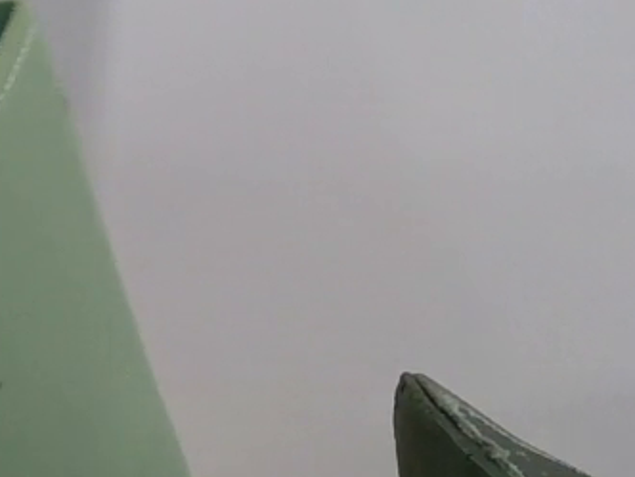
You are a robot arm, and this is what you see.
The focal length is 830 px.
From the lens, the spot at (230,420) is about 74 cm away.
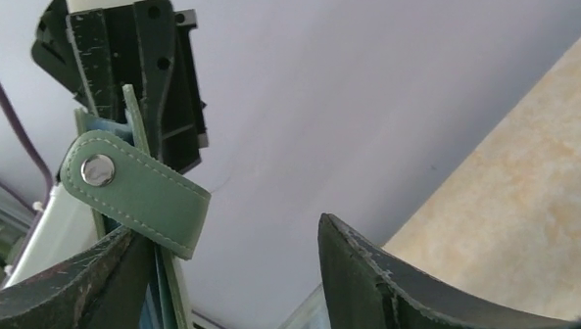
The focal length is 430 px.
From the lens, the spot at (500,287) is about 48 cm away.
